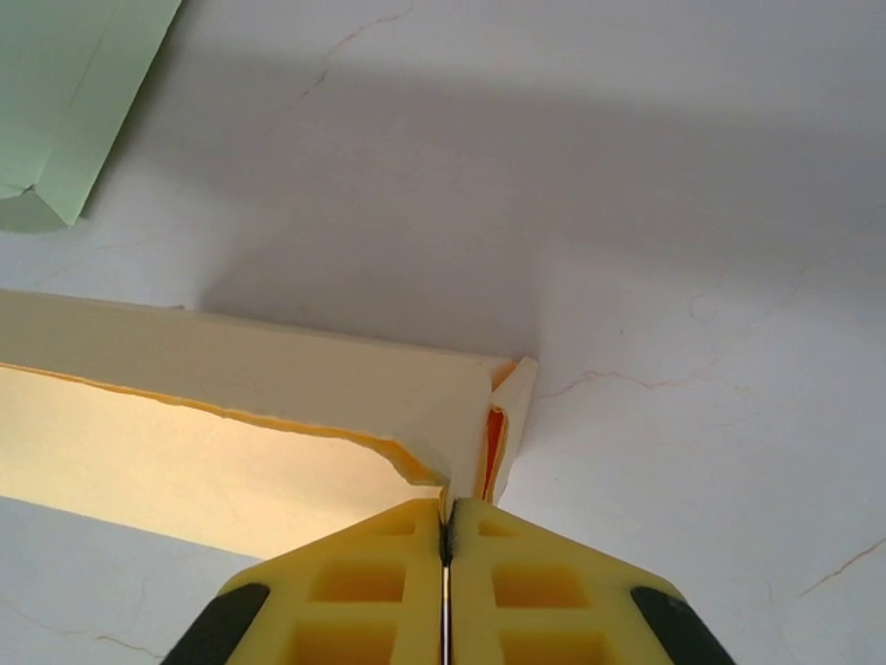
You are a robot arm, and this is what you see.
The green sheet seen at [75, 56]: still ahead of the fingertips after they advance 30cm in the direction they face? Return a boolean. False
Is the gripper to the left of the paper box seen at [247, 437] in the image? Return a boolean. False
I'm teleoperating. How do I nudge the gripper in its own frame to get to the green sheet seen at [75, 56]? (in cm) 18.0cm to the left, 7.5cm up and 22.2cm forward
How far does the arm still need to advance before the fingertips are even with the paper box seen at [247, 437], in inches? About 0.6in
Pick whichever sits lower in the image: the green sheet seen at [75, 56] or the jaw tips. The jaw tips
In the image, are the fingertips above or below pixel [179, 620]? Above
